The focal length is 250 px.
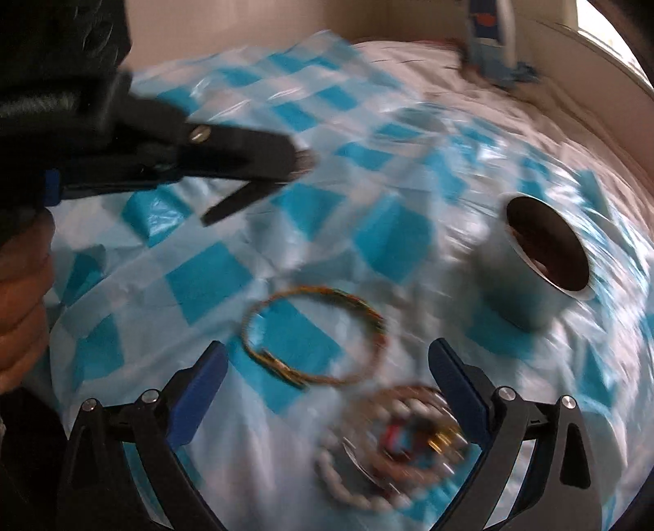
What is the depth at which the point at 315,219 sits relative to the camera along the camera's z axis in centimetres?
19.7

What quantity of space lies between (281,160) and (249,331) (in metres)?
0.098

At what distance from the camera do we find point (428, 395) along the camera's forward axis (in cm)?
11.4

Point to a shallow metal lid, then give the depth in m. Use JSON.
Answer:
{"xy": [392, 445], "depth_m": 0.101}

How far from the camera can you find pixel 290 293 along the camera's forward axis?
153 mm

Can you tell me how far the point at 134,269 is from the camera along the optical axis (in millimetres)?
157

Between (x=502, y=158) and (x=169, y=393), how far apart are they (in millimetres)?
444

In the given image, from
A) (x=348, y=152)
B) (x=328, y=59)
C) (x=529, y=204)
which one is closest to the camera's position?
(x=529, y=204)

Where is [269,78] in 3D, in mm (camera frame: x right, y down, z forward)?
(-85, -281, 273)

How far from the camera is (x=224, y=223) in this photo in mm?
197

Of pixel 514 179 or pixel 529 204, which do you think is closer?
pixel 529 204

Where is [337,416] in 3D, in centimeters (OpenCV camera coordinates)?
(0.4, 7.0, 11.0)

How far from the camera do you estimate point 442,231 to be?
0.574ft

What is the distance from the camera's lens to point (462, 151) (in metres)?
0.254

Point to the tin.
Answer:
(535,265)

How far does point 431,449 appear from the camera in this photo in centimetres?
9.5

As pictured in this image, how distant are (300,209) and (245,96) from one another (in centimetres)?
18.7

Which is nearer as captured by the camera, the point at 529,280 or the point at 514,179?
the point at 529,280

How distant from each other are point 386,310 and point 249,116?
25.1 cm
